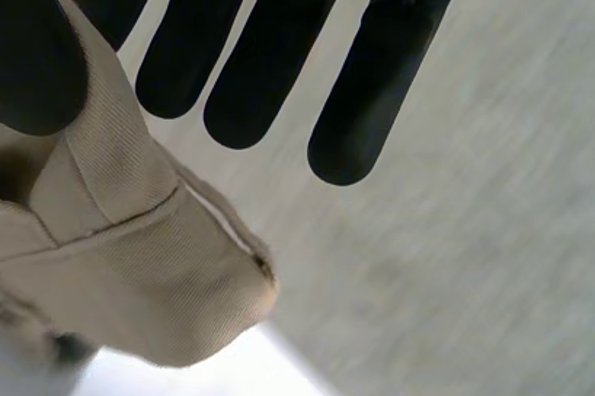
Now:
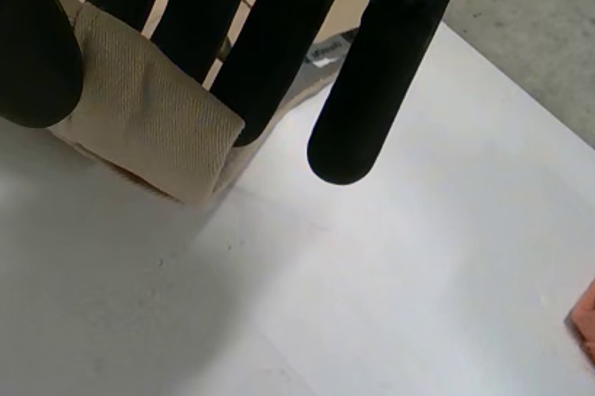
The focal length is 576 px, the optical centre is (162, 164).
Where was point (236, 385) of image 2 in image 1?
out of view
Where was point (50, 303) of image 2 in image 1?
out of view
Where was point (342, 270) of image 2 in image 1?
out of view
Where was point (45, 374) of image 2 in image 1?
out of view
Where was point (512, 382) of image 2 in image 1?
out of view
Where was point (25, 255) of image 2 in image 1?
out of view
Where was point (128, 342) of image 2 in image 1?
out of view
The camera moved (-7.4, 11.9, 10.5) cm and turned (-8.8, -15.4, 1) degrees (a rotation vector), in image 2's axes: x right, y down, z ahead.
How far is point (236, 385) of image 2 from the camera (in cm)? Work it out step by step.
Same point in image 1: out of view, so can't triangulate
Depth by eye: about 16.9 cm
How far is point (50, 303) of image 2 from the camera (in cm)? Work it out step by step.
Same point in image 1: out of view, so can't triangulate
Depth by eye: about 15.7 cm
